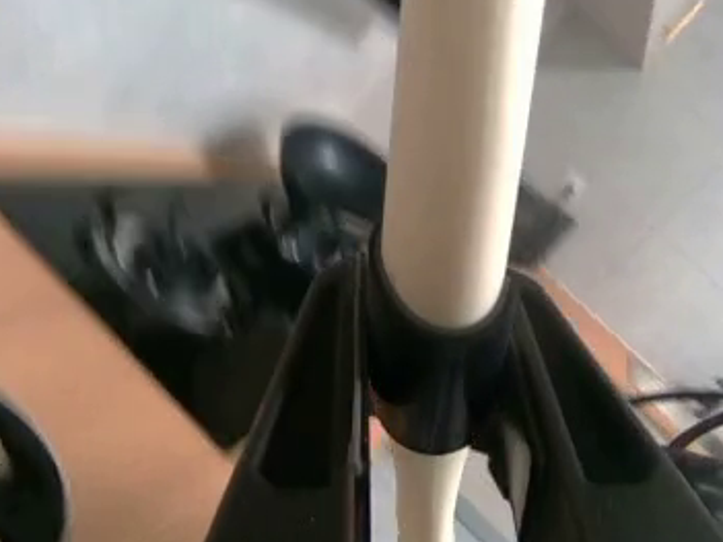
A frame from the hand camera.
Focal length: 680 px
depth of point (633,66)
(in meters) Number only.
1.87
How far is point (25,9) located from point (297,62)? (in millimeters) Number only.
458
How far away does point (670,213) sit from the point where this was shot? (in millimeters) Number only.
1827
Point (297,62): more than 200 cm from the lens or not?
no
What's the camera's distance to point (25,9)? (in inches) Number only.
30
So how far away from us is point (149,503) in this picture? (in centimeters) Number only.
56
